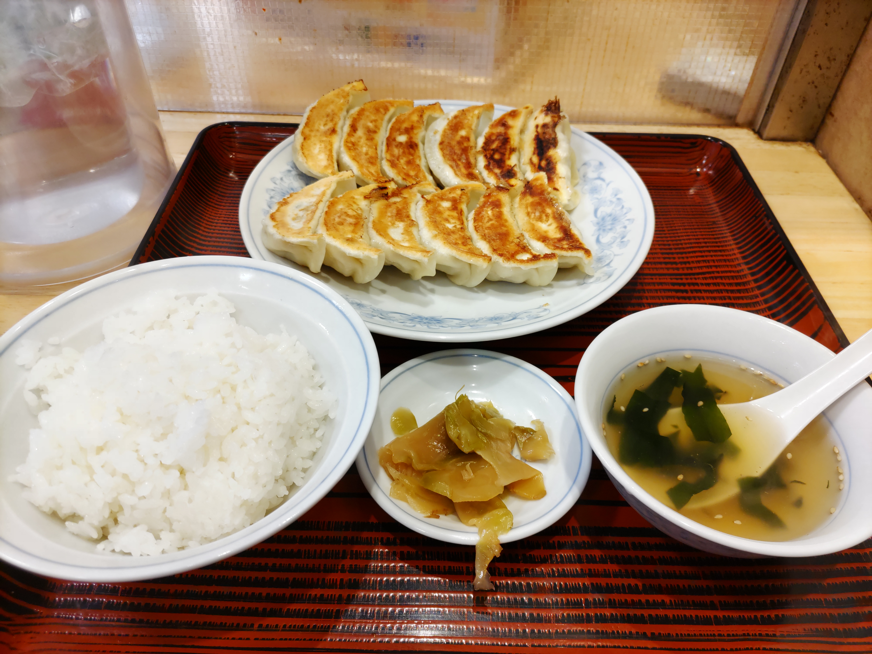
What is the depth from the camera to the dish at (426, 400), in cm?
28.5
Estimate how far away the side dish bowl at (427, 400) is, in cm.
28.5
